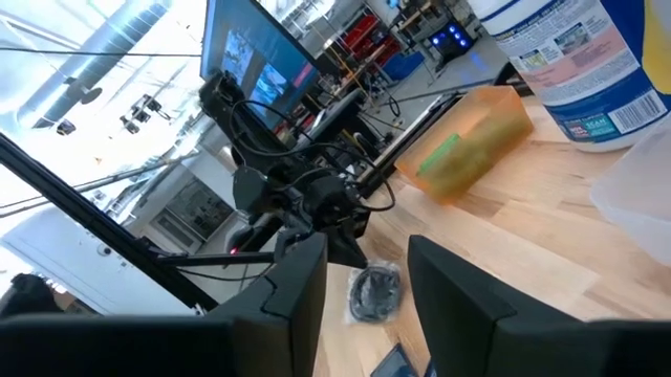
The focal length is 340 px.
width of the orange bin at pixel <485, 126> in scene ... 7.1 in.
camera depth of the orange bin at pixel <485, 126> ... 18.1 in.
